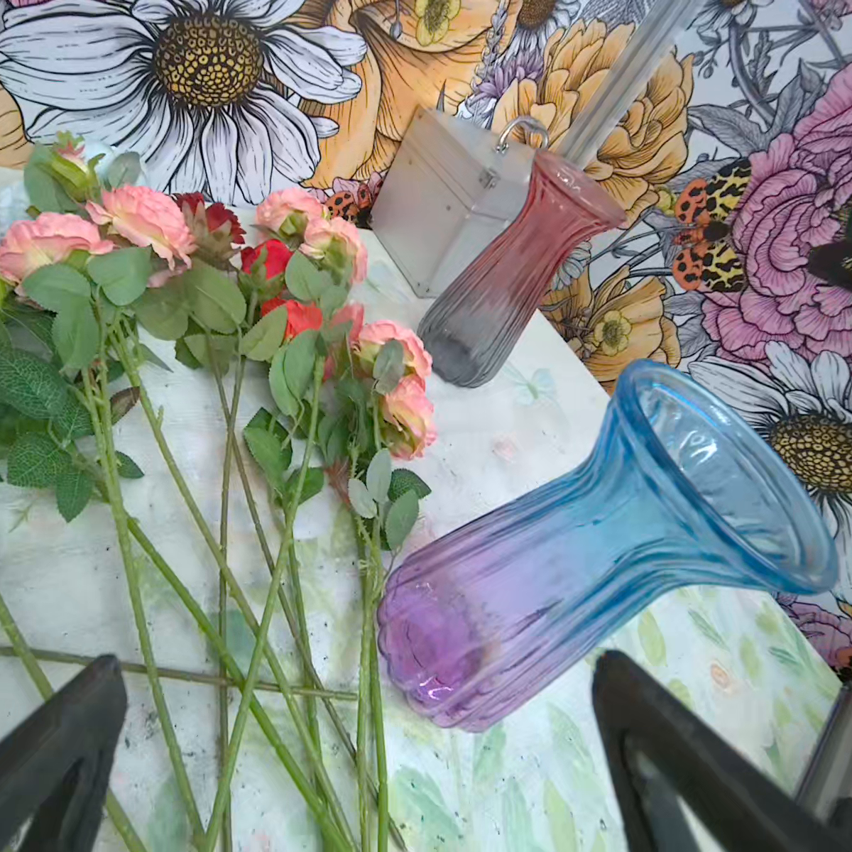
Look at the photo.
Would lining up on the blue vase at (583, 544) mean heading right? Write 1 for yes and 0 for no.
1

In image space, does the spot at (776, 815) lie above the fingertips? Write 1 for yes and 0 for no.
0

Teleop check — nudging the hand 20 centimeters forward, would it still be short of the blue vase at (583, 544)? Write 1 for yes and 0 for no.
0

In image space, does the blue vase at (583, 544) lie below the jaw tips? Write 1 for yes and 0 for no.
0

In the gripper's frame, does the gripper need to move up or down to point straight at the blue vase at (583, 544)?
down

